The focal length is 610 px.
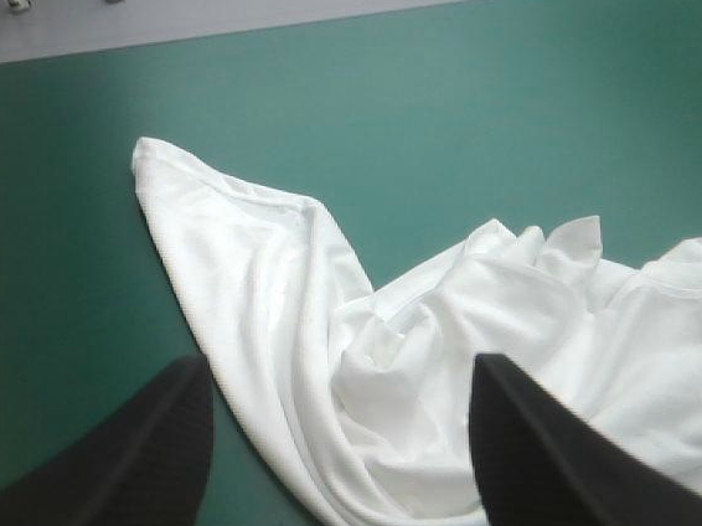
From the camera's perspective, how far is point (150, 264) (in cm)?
43.9

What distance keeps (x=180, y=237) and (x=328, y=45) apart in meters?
0.320

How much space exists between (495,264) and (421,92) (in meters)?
0.262

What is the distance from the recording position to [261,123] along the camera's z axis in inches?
21.99

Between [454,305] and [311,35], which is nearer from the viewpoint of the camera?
[454,305]

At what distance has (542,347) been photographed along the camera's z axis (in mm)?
384

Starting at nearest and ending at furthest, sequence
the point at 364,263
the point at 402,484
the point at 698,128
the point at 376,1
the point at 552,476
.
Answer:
the point at 552,476 < the point at 402,484 < the point at 364,263 < the point at 698,128 < the point at 376,1

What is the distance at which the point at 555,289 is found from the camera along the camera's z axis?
39.4 centimetres

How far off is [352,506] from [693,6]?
2.427 ft

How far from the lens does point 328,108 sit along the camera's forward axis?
1.902ft

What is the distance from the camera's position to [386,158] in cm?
53.2

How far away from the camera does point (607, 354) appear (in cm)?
38.9

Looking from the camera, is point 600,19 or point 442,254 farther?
point 600,19

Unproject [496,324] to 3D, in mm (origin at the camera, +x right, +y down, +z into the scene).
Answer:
(90, 38, 384)

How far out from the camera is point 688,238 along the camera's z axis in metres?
0.478

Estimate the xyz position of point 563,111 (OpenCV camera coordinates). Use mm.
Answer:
(204, -147, 591)

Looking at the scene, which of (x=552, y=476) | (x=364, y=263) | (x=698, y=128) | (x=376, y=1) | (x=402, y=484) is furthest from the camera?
(x=376, y=1)

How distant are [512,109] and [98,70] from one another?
0.413 m

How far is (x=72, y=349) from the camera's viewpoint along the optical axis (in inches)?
15.28

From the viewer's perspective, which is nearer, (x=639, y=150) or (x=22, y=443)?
(x=22, y=443)

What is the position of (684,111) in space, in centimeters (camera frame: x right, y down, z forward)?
(32.0, -14.7, 59.7)

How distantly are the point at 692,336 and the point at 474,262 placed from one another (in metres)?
0.141

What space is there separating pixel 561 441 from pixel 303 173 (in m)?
0.444
